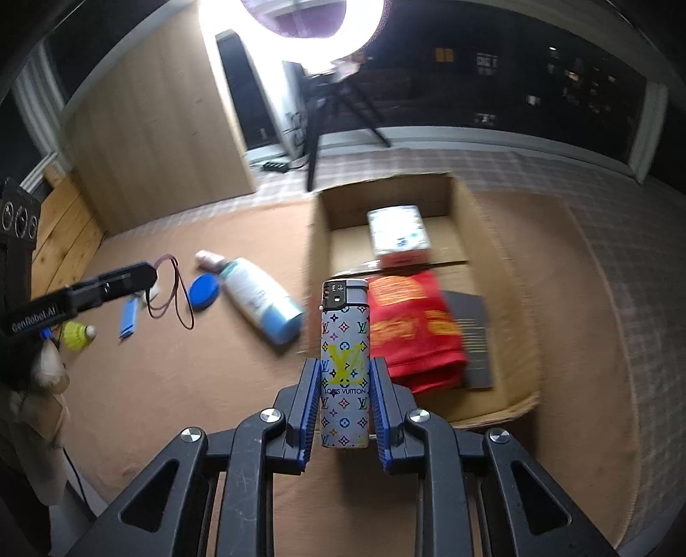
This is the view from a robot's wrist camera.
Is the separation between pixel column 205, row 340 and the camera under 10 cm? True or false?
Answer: False
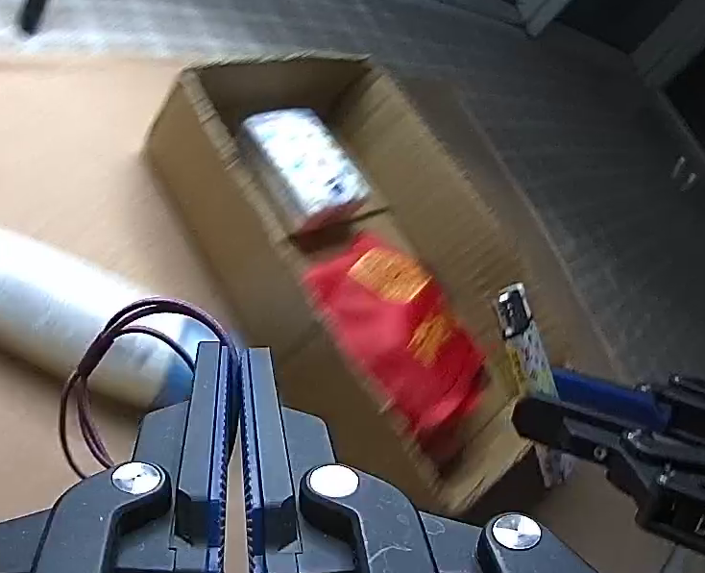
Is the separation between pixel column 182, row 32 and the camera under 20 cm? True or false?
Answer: False
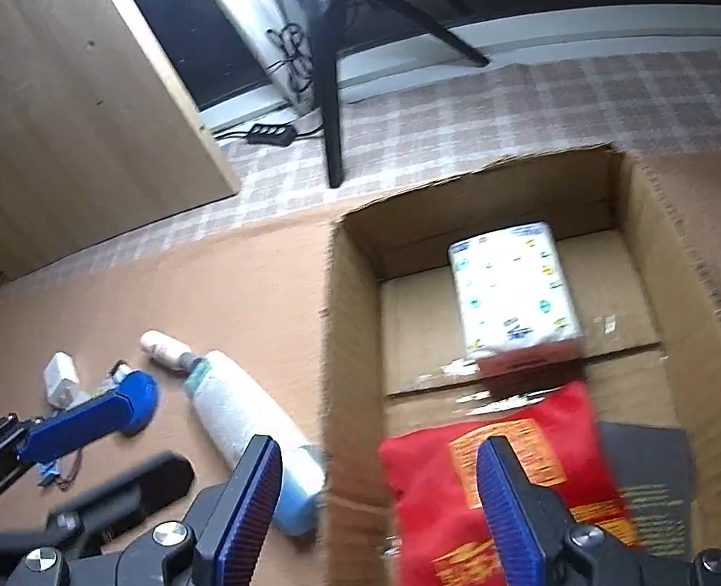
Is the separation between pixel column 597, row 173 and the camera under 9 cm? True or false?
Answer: False
